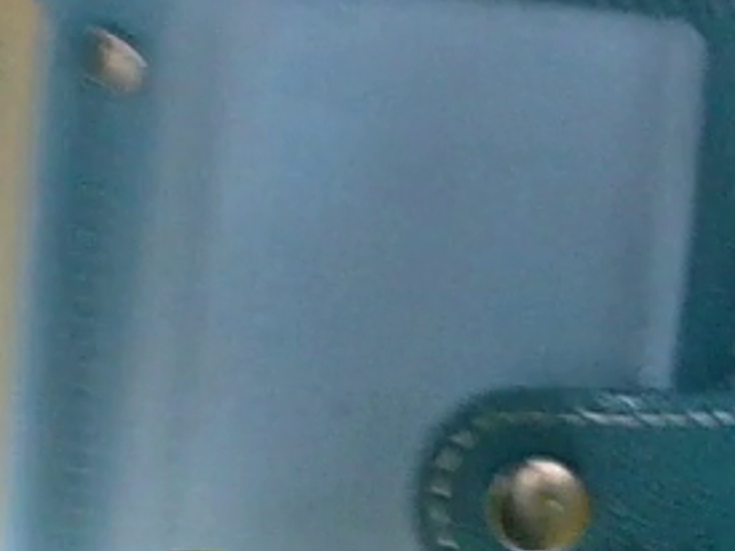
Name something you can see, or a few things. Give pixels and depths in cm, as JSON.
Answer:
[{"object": "strap", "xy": [613, 501], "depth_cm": 11.1}]

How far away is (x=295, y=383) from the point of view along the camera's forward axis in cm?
11.7

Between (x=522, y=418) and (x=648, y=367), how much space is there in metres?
0.015

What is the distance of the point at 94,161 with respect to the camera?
4.56 inches

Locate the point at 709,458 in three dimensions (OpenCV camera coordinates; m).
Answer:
(0.037, 0.020, 0.111)

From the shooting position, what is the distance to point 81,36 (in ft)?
0.381

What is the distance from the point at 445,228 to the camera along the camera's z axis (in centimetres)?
11.4

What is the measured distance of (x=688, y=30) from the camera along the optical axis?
0.114 meters

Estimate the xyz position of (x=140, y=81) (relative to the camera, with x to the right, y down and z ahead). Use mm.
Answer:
(-24, -21, 116)

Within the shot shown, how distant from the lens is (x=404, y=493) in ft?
0.383

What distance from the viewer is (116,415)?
11.8cm

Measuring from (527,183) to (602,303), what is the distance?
0.016m

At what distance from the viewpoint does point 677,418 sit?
111 mm

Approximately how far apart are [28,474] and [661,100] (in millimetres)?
80

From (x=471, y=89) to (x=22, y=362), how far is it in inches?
2.21
